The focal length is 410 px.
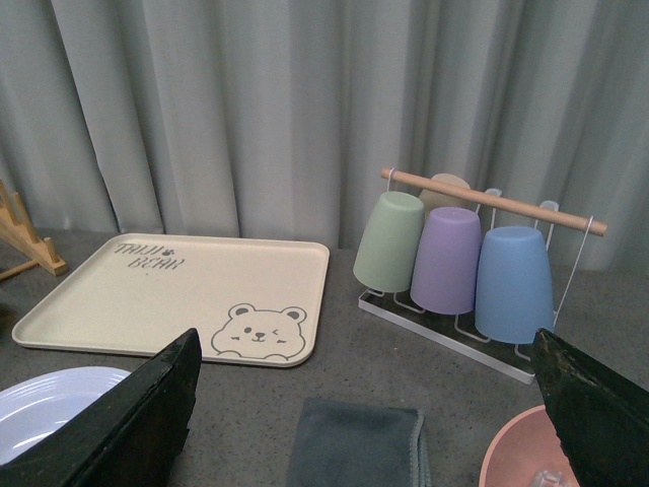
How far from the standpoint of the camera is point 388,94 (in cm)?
57.0

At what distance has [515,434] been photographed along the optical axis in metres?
0.29

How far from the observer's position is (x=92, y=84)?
57.0 cm

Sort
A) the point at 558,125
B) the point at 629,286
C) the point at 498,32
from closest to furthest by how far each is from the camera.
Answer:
the point at 498,32 < the point at 558,125 < the point at 629,286

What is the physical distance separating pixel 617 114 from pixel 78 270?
827 mm

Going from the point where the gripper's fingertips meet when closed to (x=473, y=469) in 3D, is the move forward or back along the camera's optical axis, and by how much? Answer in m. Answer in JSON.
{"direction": "forward", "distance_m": 0.256}

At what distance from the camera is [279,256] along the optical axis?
0.67 meters

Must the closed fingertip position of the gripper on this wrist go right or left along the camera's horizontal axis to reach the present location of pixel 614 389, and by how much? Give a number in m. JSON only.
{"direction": "right", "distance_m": 0.047}

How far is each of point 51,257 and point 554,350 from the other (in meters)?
0.71

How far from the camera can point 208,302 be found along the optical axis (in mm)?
561

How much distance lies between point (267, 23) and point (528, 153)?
1.359 feet

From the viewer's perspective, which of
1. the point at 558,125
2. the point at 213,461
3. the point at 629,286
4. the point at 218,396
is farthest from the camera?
the point at 629,286

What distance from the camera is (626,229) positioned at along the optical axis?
2.023ft

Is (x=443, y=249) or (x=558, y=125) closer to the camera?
(x=443, y=249)

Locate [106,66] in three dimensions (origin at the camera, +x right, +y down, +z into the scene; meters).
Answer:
(-0.307, -0.256, 0.562)

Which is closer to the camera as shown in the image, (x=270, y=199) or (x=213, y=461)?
(x=213, y=461)

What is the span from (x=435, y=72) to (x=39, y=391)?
0.64 m

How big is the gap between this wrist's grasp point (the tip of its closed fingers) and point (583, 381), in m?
0.05

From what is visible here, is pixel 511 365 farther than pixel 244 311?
No

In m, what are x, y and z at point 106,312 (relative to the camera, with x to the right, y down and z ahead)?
(-0.298, 0.088, 0.548)

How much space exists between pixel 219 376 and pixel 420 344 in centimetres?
23.9

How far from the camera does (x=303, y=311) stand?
54.2 cm

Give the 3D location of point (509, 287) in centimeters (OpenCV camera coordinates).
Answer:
(18.2, 3.8, 39.7)

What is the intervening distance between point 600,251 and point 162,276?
2.270 ft

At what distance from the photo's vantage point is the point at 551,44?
1.723ft

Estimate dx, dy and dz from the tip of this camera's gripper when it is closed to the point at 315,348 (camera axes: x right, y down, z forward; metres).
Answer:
(-0.019, 0.098, 0.386)

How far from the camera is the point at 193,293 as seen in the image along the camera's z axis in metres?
0.58
